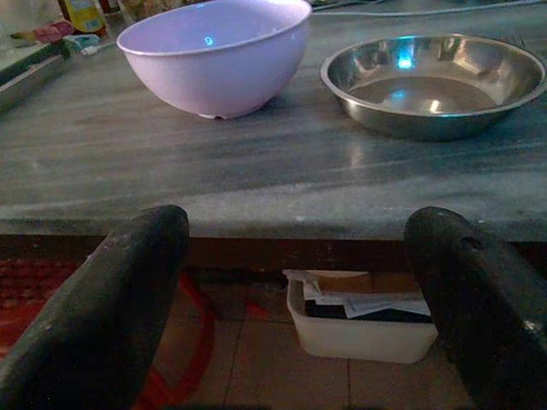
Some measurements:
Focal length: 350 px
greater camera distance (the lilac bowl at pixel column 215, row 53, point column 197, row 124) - Point column 197, row 124
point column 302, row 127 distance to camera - 0.249 m
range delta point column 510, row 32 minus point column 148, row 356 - 0.257 m
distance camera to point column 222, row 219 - 0.194 m
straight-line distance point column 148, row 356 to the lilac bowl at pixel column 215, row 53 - 0.181 m
